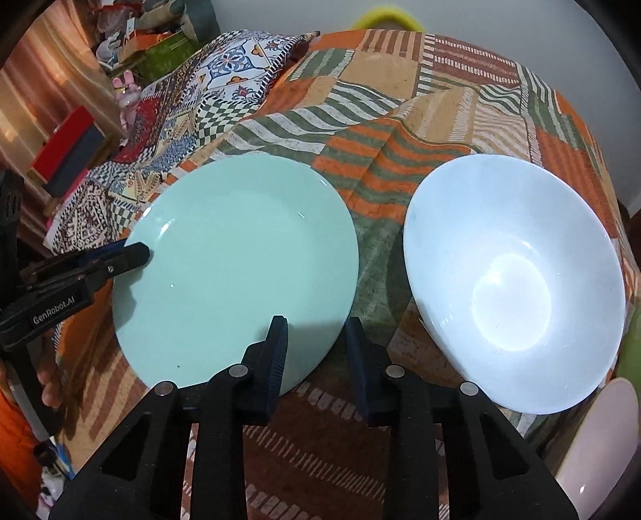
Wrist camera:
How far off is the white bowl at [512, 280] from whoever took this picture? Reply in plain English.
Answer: The distance from the camera to the white bowl at [512, 280] is 0.116 m.
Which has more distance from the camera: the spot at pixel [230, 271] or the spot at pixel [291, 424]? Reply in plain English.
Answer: Comparing the spot at pixel [230, 271] and the spot at pixel [291, 424], the more distant object is the spot at pixel [230, 271].
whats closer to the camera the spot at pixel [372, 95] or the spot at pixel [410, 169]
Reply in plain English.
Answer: Checking the spot at pixel [372, 95] against the spot at pixel [410, 169], the one with less depth is the spot at pixel [410, 169].
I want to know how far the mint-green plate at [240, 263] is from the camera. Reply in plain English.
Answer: The camera's distance to the mint-green plate at [240, 263] comes out to 0.154 m.
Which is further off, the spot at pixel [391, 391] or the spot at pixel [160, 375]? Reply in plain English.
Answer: Between the spot at pixel [391, 391] and the spot at pixel [160, 375], the greater distance from the camera belongs to the spot at pixel [160, 375].
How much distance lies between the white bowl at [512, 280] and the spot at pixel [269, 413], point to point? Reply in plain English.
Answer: Taking depth into account, the white bowl at [512, 280] and the spot at pixel [269, 413] are 0.149 m apart.
